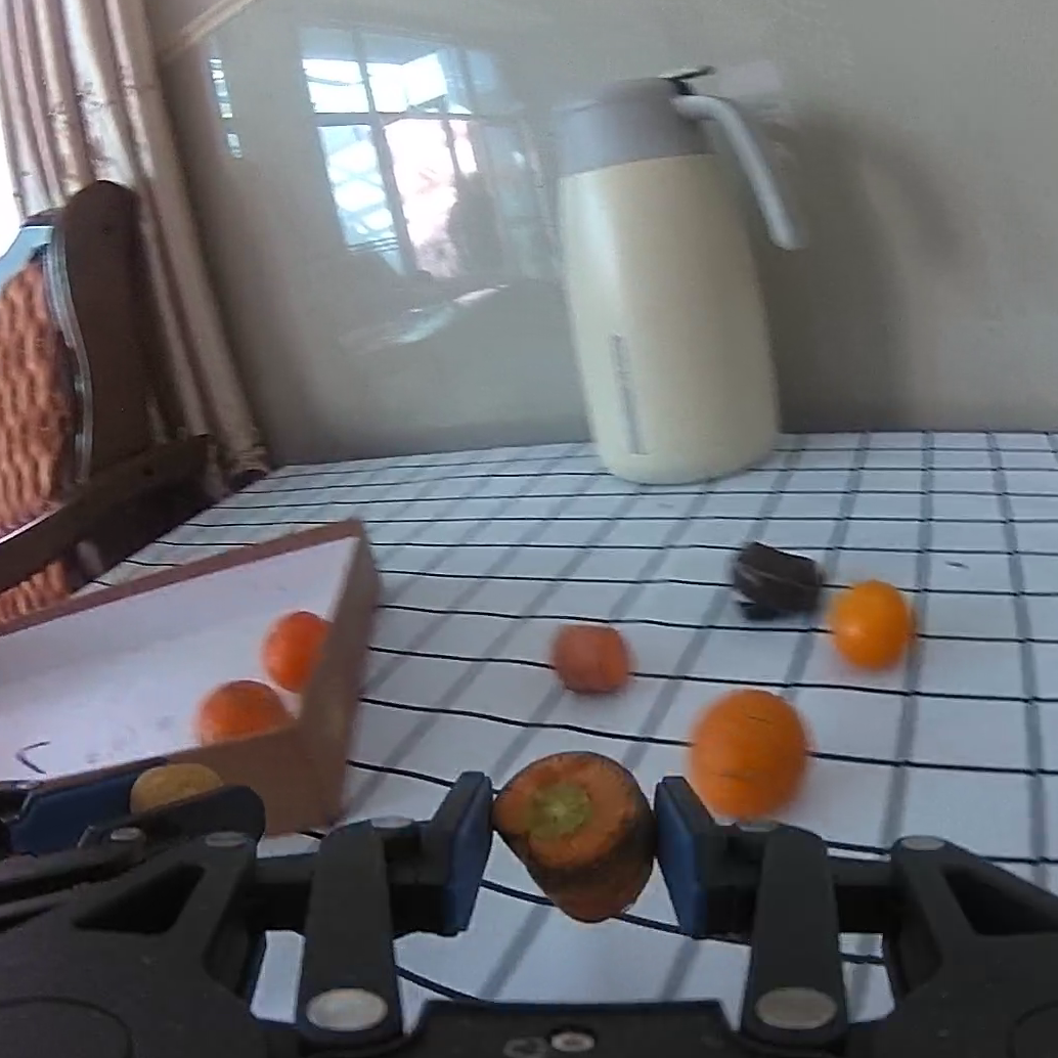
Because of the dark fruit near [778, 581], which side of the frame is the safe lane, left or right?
Left
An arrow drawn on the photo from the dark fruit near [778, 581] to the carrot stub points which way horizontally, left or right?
Left
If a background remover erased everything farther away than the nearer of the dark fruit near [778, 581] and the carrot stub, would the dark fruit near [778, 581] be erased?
Yes
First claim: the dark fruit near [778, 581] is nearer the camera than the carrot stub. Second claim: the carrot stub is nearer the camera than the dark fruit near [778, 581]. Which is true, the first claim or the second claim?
The second claim
